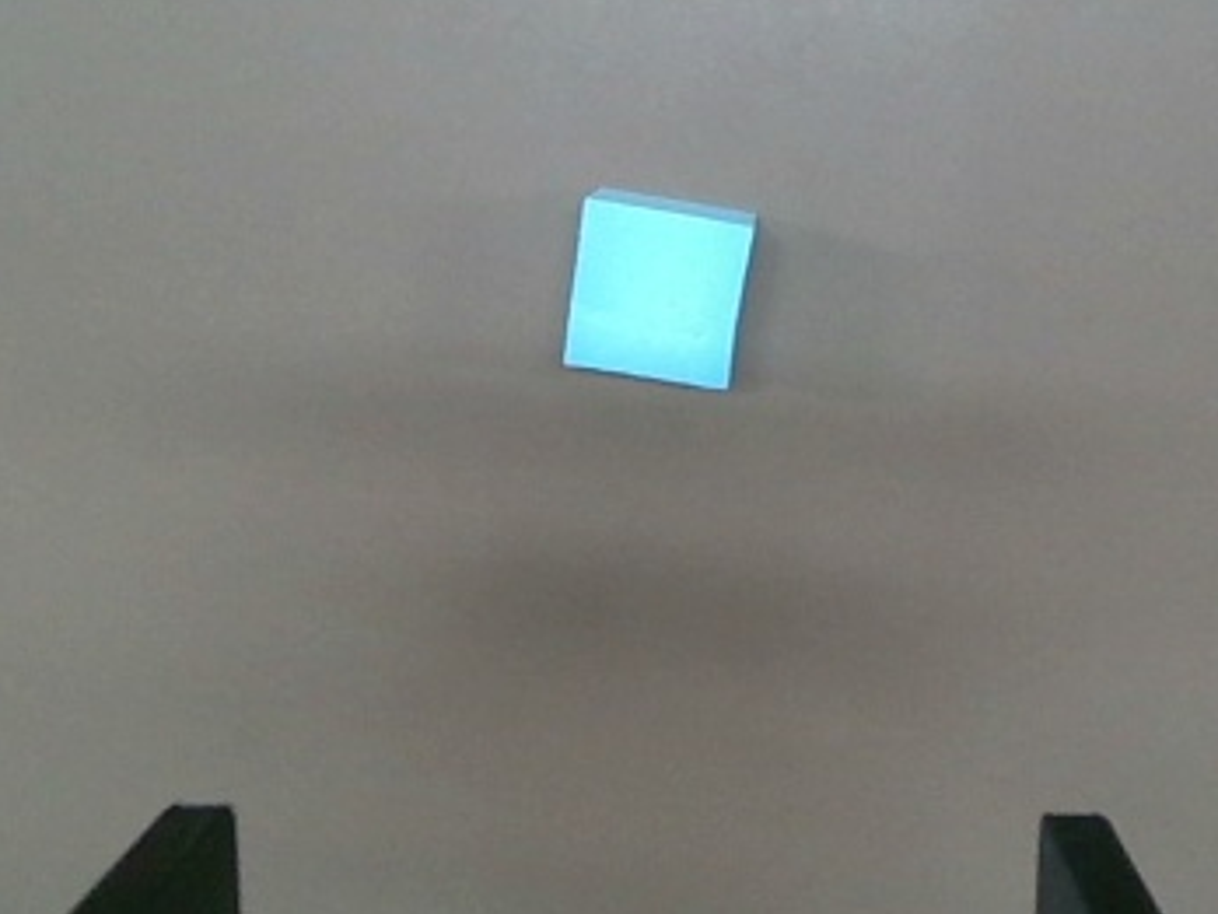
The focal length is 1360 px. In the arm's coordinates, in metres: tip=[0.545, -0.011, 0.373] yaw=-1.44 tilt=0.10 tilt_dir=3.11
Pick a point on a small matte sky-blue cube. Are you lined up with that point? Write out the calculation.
Small matte sky-blue cube: pixel (659, 285)
Where the gripper would land: (712, 335)
Gap right in the image ≈ -0.019 m
Gap up in the image ≈ 0.019 m
Image right, in the arm's axes = (cos(yaw), sin(yaw)) = (cos(-1.44), sin(-1.44)) = (0.130, -0.991)
Image up, in the arm's axes = (-sin(yaw), cos(yaw)) = (0.991, 0.130)
Move = gap right × image right + gap up × image up = -0.019 × (0.130, -0.991) + 0.019 × (0.991, 0.130) = (0.016, 0.021) m
Target = tip + move = (0.545, -0.011) + (0.016, 0.021) = (0.561, 0.010) m
Length of the move = √(0.016² + 0.021²) = 0.026 m
Lined up (within 0.02 m)? 0.026 ≥ 0.02, so no
